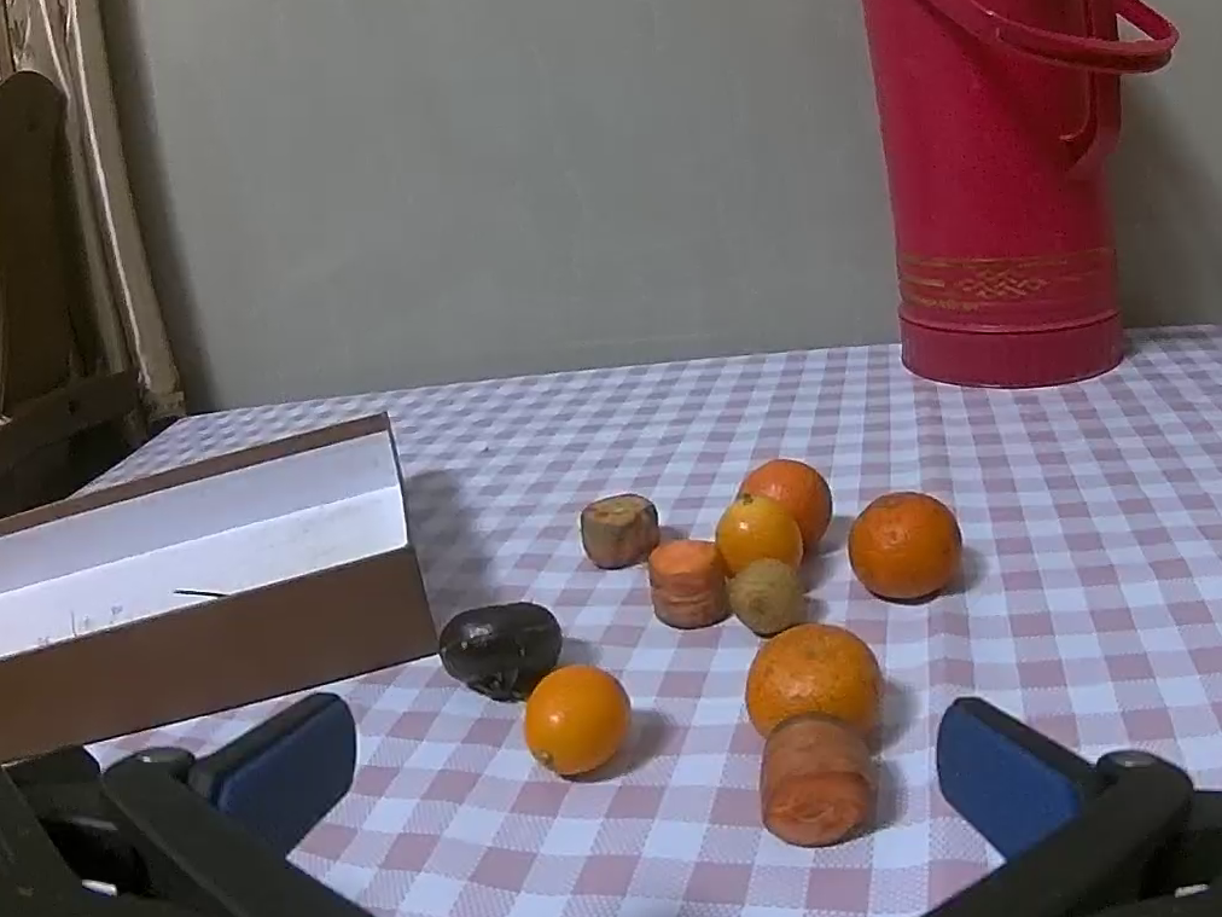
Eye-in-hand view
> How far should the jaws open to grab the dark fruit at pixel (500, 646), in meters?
0.042
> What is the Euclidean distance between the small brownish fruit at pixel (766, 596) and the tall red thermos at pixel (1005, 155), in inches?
12.6
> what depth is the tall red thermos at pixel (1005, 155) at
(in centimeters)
46.0
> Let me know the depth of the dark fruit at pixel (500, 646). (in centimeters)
29.0
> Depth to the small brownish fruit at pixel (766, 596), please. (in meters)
0.303
